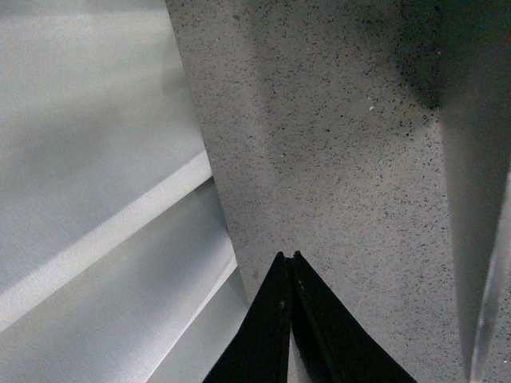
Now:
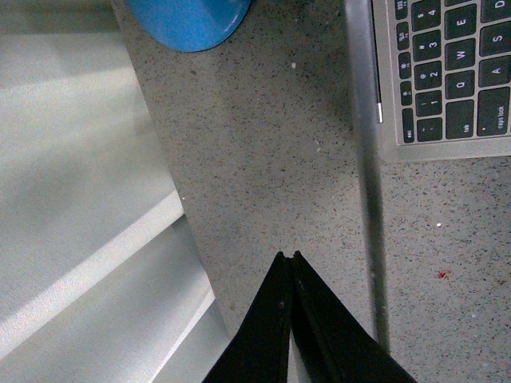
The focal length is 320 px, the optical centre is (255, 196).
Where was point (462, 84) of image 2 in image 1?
out of view
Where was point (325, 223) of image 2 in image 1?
[368, 191]
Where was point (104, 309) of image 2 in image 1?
[129, 268]
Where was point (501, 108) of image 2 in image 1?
out of view
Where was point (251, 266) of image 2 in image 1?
[280, 233]
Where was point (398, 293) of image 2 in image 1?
[440, 268]
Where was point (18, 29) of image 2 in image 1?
out of view
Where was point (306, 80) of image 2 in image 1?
[367, 26]
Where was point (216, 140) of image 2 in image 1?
[255, 95]
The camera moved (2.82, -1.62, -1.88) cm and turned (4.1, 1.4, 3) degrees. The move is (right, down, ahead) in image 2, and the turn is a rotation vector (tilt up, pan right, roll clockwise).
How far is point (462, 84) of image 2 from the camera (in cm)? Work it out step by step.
In image 1: out of view, so can't triangulate
Depth by eye ≈ 20.9 cm
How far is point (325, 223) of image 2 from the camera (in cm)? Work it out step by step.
In image 1: (368, 191)
Lens distortion: small
Without the rotation = (368, 191) rotated by (-4.1, -1.4, -3) degrees = (360, 208)
Disparity in x = 360 − 325 = 35 px
Pixels from centre = 360 − 255 = 105 px
Depth = (focal length × move right − pixels from centre × move ahead) / disparity = (320 × 2.82 − 105 × (-1.88)) / 35 = (902.4 − (-197.4)) / 35 = 1099.8 / 35 = 31.4 cm
